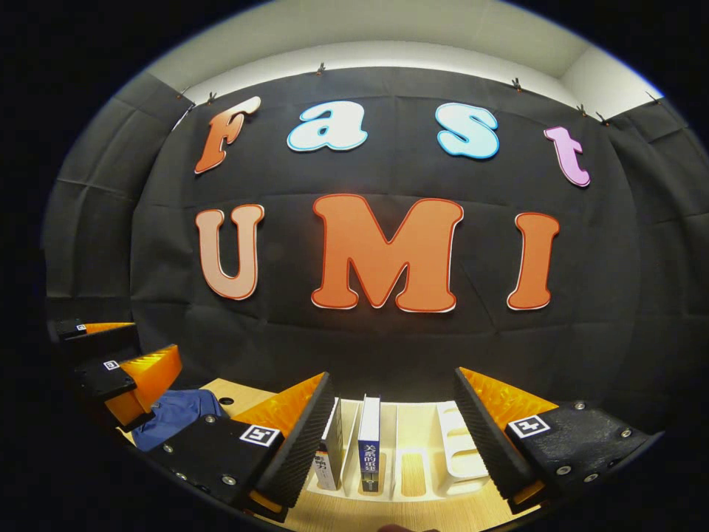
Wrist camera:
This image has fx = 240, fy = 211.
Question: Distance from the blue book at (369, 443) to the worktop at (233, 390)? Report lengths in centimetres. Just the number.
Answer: 64.6

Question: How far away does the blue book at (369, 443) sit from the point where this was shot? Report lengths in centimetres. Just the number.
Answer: 27.9

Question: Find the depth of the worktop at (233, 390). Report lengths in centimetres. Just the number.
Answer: 67.5

